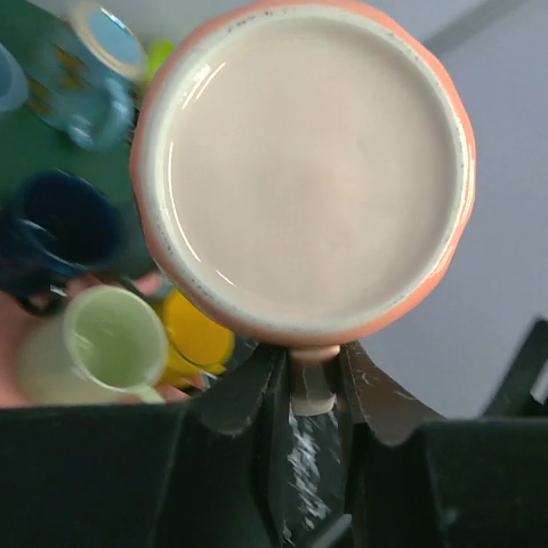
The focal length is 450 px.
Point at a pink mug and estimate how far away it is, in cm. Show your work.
Location: (303, 162)
Edge pixels: (167, 63), (431, 290)
Apparent size = √((431 - 167)² + (290 - 63)²) = 348 px
True size ≈ 8.3 cm
Distance from the camera = focal length × true size / apparent size = 450 × 8.3 / 348 = 10.7 cm
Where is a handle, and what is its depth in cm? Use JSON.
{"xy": [115, 128], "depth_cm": 46.1}
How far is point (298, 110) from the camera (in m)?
0.105
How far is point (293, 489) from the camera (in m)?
0.586
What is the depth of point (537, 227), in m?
0.786
